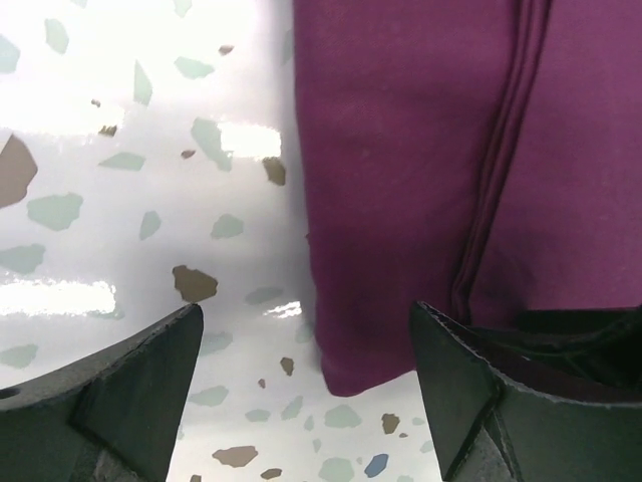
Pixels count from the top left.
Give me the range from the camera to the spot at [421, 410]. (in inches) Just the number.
8.6
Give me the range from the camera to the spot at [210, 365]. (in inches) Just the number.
6.8
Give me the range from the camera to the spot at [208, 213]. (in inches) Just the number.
6.3
